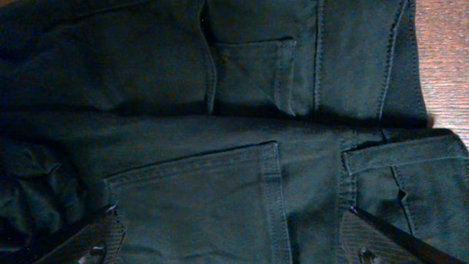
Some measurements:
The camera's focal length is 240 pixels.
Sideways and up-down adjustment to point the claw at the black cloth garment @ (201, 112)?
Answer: Getting the TCP in line with the black cloth garment @ (201, 112) takes 0.9 in left and 0.5 in up.
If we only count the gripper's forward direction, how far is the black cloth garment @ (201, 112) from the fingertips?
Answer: For the fingertips to be even with the black cloth garment @ (201, 112), the arm must advance 3.5 in.
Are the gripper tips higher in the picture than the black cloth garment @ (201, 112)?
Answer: No.
